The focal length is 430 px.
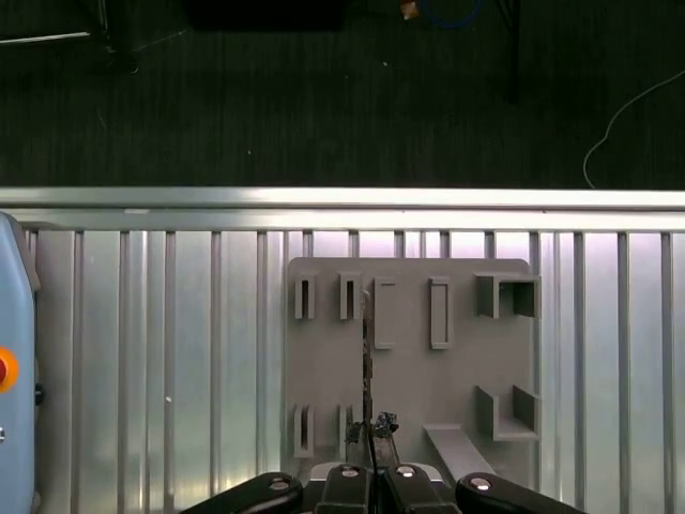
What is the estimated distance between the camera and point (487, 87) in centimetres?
120.1

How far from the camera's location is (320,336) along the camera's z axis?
0.36 metres

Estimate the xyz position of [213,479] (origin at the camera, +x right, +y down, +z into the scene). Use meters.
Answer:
(-0.110, 0.186, 0.362)

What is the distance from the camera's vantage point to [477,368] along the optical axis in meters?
0.36

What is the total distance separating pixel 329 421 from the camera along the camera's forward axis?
1.177ft

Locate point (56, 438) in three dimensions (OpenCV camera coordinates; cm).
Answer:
(-24.4, 15.1, 36.0)

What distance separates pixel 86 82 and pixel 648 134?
63.51 inches

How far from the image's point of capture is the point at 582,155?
1.21 meters

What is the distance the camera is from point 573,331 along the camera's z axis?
37.2cm

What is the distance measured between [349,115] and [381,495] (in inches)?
45.98

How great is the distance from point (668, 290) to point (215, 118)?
110.9 cm

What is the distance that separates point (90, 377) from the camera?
36.2cm

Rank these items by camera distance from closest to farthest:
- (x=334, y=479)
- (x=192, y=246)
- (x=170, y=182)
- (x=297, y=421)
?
1. (x=334, y=479)
2. (x=297, y=421)
3. (x=192, y=246)
4. (x=170, y=182)

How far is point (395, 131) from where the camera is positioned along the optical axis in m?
1.19

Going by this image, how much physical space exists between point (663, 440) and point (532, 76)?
1119 mm

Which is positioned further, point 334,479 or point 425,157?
point 425,157

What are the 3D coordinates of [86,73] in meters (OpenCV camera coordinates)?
(-0.712, -0.530, 1.171)

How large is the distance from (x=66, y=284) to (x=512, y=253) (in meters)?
0.39

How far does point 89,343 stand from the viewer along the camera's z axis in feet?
1.19

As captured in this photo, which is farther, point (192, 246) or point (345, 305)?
point (192, 246)

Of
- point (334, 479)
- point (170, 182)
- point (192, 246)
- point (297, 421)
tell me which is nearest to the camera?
point (334, 479)

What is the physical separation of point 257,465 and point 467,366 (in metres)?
0.20

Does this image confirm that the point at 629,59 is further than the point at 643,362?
Yes
